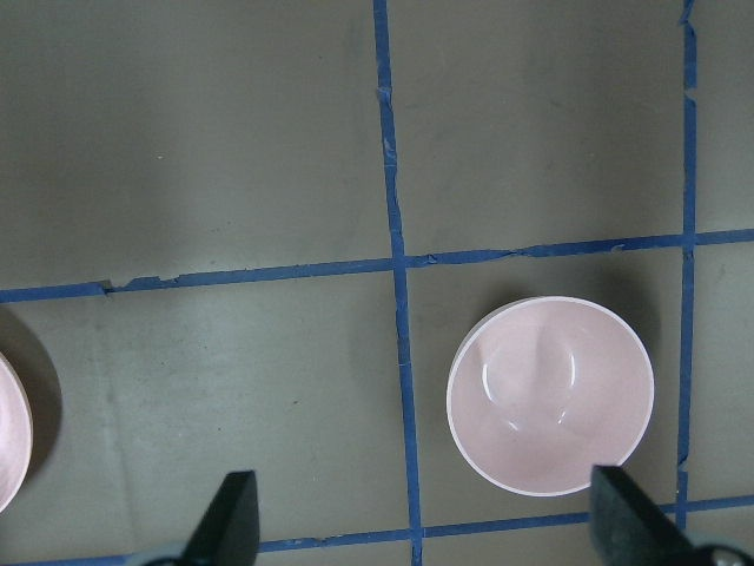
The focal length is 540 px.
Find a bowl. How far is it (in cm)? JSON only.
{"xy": [550, 383], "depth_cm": 45.3}
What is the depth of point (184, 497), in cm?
45.7
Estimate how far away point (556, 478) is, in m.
0.430
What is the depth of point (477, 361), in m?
0.451
